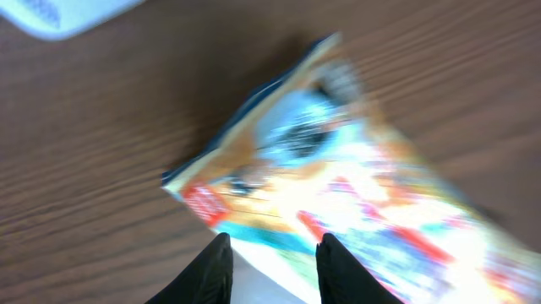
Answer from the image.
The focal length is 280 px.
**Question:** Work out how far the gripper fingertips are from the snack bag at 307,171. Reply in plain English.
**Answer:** It's 0.070 m.

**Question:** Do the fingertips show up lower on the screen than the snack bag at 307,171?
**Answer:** Yes.

